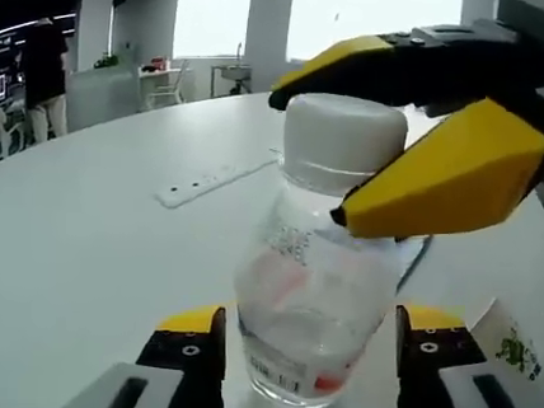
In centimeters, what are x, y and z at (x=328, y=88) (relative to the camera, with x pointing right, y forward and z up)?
(2.1, 9.5, 4.5)

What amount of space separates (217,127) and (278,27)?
2605 mm

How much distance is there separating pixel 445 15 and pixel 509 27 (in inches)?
99.47

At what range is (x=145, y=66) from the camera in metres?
2.983

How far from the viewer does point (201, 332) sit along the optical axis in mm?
90

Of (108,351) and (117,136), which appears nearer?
(108,351)

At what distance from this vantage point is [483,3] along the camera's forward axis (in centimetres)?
121.5

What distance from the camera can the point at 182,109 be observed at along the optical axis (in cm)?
85.4

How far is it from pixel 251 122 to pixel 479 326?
70.3cm

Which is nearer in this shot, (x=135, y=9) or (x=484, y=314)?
(x=484, y=314)

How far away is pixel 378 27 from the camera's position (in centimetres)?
197.5

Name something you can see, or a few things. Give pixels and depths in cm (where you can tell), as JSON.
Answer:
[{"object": "white bench", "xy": [48, 270]}, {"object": "bottle", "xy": [315, 270], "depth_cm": 6.9}, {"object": "small green-printed packet", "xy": [509, 347], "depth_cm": 10.1}, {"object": "white cap", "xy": [342, 144], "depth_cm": 5.6}, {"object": "power strip", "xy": [216, 179], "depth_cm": 41.2}]

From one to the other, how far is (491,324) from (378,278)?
13.1cm

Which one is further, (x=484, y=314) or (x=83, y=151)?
(x=83, y=151)

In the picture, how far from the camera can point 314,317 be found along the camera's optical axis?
0.237 feet

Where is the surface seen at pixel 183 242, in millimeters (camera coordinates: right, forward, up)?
(-98, 281, -42)

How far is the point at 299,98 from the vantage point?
62 millimetres

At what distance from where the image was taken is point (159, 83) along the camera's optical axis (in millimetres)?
2990
